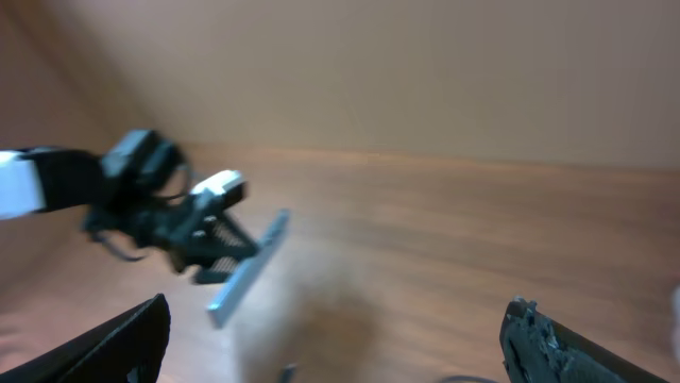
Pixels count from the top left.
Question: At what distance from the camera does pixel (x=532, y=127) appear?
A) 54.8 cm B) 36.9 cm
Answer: A)

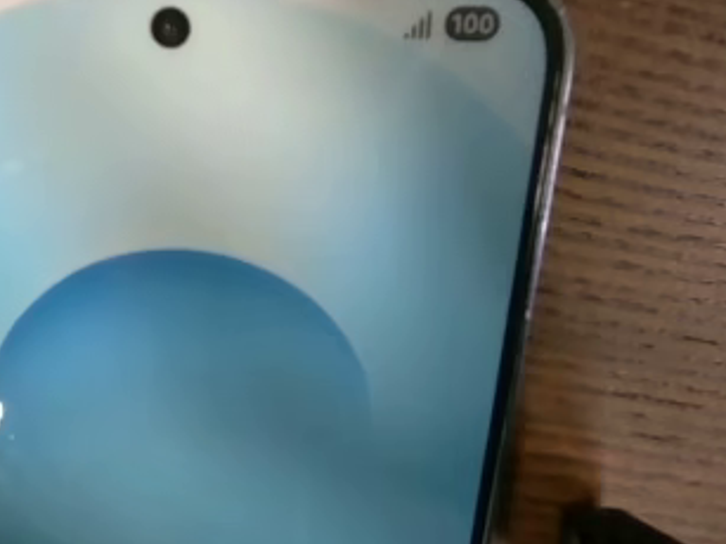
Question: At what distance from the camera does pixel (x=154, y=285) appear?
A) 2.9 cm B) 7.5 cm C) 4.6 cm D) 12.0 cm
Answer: B)

